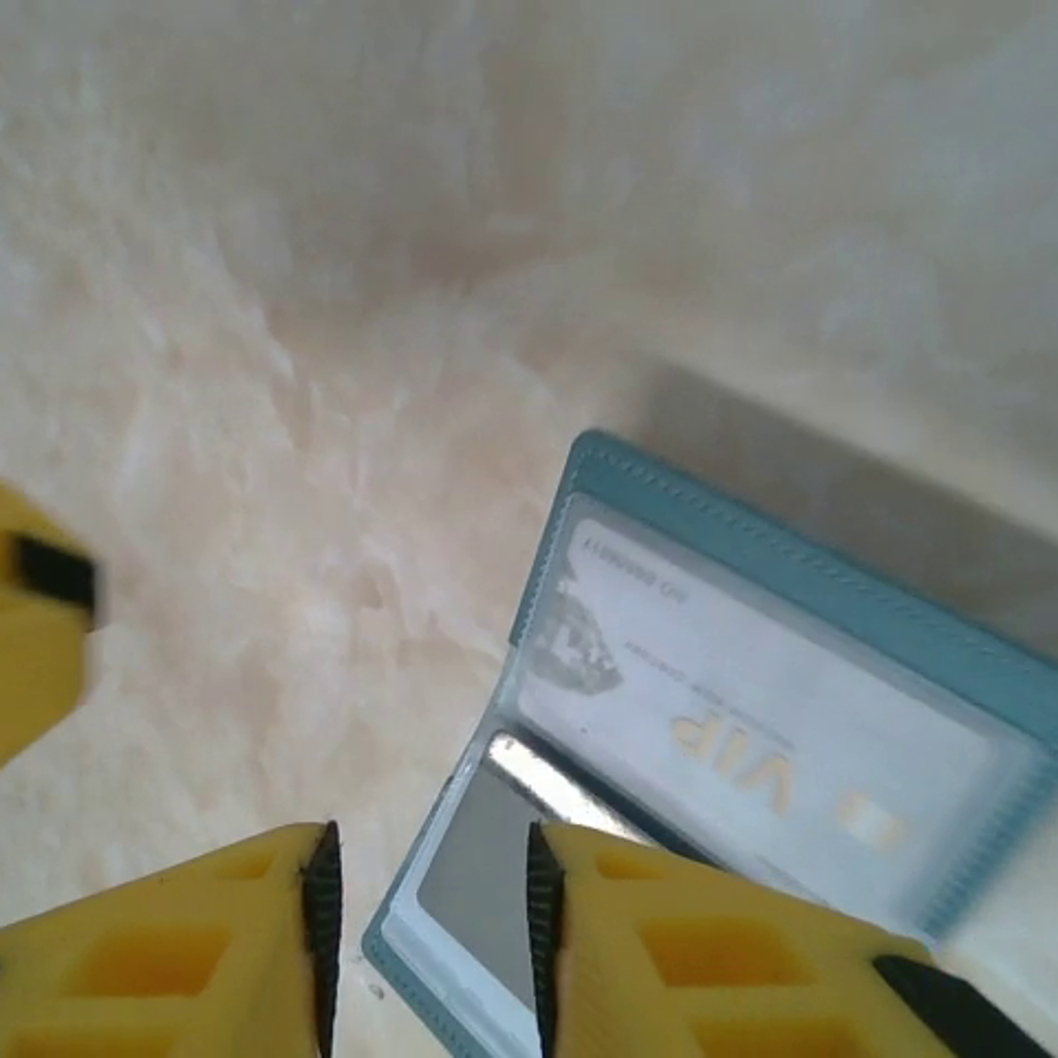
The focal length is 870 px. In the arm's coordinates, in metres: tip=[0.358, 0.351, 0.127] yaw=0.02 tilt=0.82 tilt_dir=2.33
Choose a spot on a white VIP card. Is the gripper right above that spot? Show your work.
White VIP card: pixel (823, 770)
Going straight down, the gripper lands at: (723, 762)
Error right in the picture ~ 0.019 m
Error up in the picture ~ 0.000 m
Picture right, in the arm's axes = (cos(yaw), sin(yaw)) = (cos(0.02), sin(0.02)) = (1.000, 0.020)
Picture up, in the arm's axes = (-sin(yaw), cos(yaw)) = (-0.020, 1.000)
Move = error right * picture right + error up * picture up = 0.019 * (1.000, 0.020) + 0.000 * (-0.020, 1.000) = (0.019, 0.000) m
New position = tip + move = (0.358, 0.351) + (0.019, 0.000) = (0.377, 0.351) m
Length of the move = sqrt(0.019**2 + 0.000**2) = 0.019 m
Lined up (within 0.02 m)? 0.019 < 0.02, so yes
